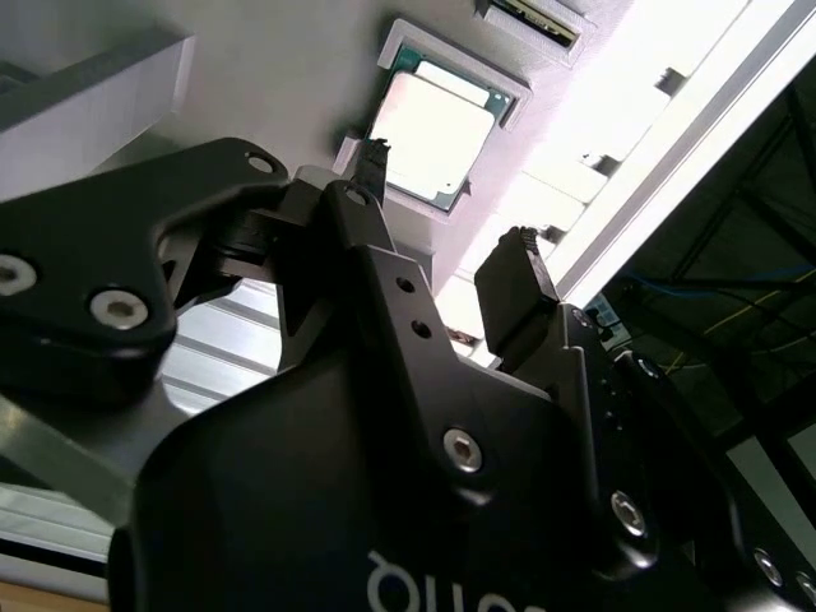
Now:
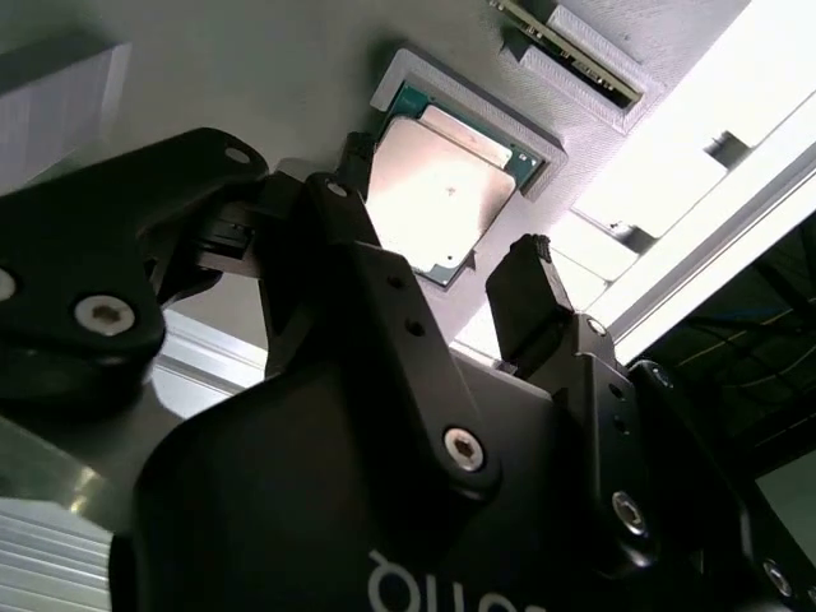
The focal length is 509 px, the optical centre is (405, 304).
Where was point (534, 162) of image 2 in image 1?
[507, 100]
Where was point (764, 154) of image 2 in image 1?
[698, 82]
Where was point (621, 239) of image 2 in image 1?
[593, 166]
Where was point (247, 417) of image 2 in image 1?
on the gripper
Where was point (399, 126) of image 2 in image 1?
[400, 79]
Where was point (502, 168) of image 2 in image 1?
[483, 107]
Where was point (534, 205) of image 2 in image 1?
[511, 136]
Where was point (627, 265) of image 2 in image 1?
[599, 188]
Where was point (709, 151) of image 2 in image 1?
[657, 85]
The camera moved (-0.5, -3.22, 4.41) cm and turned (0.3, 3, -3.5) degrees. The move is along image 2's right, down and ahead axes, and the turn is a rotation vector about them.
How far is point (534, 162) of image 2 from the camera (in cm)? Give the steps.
Match in image 1: (507, 100)
Lens distortion: small
With the camera's turn undone = (507, 100) rotated by (-0.3, -3, 3.5) degrees = (491, 111)
Disparity in y = 111 - 162 = -51 px
Pixels from centre = 111 - 304 = -193 px
Depth = (focal length * move down - pixels from centre * move ahead) / disparity = (509 * (-3.22) - (-193) * 4.41) / (-51) = (-1638.98 - (-851.13)) / (-51) = -787.85 / (-51) = 15.4 cm
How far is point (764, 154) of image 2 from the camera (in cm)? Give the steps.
Match in image 1: (698, 82)
Lens distortion: small
With the camera's turn undone = (698, 82) rotated by (-0.3, -3, 3.5) degrees = (675, 108)
Disparity in x = 675 - 764 = -89 px
Pixels from centre = 675 - 405 = 270 px
Depth = (focal length * move right - pixels from centre * move ahead) / disparity = (509 * (-0.5) - 270 * 4.41) / (-89) = (-254.5 - 1190.7) / (-89) = -1445.2 / (-89) = 16.2 cm
